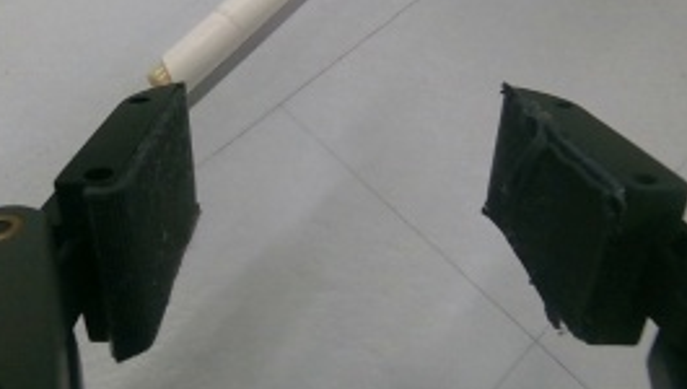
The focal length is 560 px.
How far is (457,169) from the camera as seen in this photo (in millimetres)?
159

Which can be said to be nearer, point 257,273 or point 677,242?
point 677,242

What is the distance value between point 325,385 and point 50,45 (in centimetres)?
12.9

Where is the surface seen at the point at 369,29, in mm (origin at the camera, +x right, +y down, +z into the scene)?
(8, -52, 177)

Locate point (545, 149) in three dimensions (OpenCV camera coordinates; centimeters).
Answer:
(2.5, -0.6, 7.2)

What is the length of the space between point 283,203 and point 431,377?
57 mm

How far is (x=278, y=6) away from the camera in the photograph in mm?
173

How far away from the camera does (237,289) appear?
139 millimetres

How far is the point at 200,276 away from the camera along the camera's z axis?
140mm

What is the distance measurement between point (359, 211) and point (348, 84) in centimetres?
4.1

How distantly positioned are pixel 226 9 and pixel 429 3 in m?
0.066

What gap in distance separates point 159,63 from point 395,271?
0.086 meters

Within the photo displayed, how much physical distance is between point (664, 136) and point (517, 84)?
0.145 ft

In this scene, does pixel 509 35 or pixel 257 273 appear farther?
pixel 509 35

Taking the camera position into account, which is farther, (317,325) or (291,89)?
(291,89)

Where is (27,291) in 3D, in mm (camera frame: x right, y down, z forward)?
(-37, 11, 63)

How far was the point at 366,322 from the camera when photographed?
0.454ft

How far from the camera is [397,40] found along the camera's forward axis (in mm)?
176

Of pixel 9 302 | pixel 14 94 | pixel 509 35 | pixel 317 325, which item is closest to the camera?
pixel 9 302

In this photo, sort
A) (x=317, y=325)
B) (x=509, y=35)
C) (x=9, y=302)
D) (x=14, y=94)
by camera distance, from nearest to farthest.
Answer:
(x=9, y=302)
(x=317, y=325)
(x=14, y=94)
(x=509, y=35)

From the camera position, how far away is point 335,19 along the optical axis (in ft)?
0.585

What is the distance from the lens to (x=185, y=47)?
15.6 centimetres

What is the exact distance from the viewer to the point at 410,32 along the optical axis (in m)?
0.178
